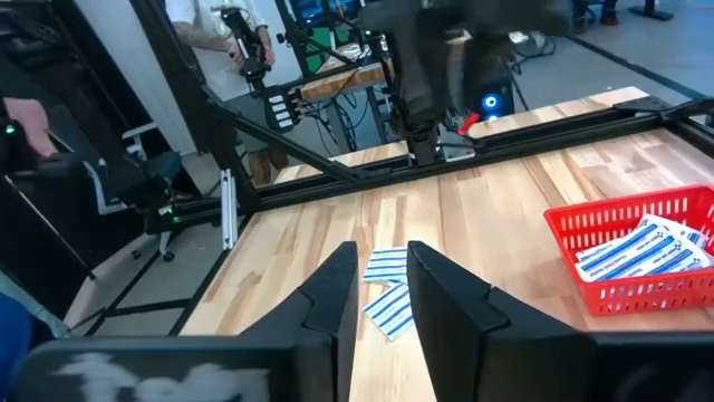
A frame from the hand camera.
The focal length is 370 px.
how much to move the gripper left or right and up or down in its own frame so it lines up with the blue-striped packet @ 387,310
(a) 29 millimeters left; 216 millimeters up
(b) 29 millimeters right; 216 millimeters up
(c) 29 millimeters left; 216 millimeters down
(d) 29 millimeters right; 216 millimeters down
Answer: d
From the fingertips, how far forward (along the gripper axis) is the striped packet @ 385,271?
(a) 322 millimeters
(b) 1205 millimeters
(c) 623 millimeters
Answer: a
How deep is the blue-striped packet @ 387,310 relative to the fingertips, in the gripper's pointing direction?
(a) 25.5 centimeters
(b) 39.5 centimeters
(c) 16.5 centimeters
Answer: a
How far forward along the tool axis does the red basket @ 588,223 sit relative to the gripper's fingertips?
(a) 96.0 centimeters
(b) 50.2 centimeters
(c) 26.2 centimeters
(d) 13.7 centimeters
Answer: c
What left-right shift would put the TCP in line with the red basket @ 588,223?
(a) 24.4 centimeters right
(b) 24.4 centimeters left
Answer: a
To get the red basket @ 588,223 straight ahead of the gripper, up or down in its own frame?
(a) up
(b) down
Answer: b
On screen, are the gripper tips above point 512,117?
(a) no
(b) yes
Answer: a
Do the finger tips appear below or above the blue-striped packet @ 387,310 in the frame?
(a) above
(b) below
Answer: a
